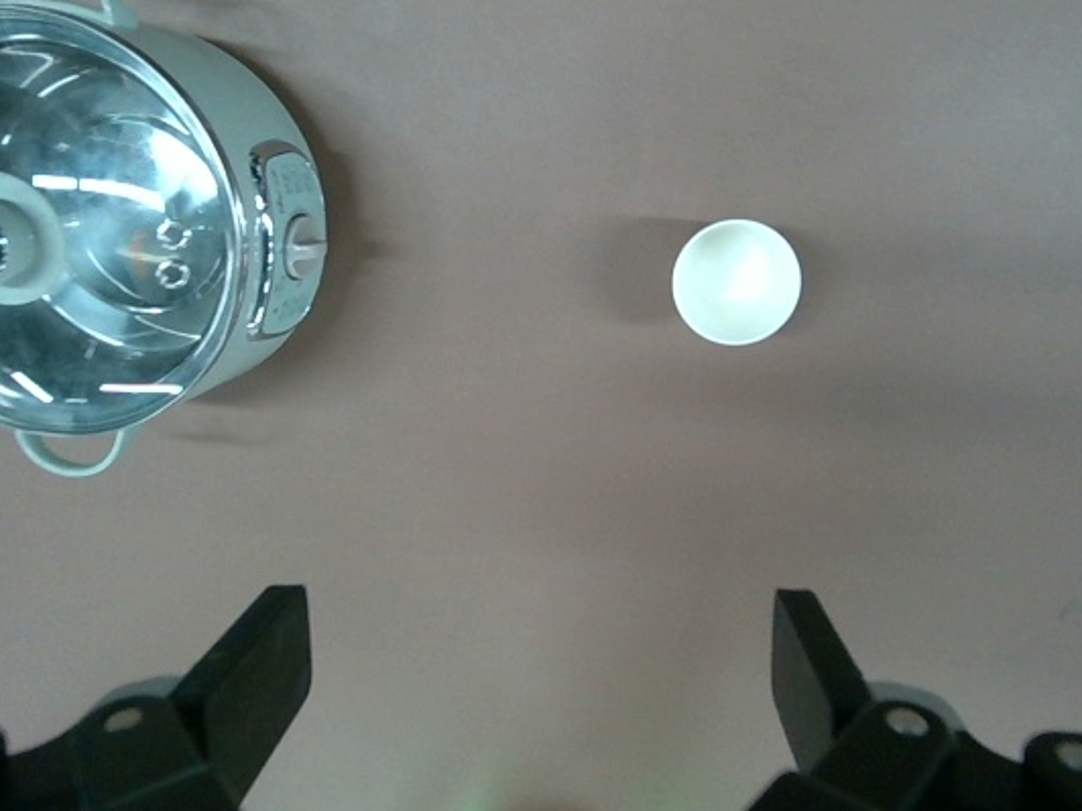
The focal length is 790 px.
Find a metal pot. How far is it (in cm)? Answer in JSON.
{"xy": [129, 208], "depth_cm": 51.2}
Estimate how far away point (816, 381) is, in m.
0.58
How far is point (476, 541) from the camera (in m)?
0.62
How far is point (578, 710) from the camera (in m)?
0.65
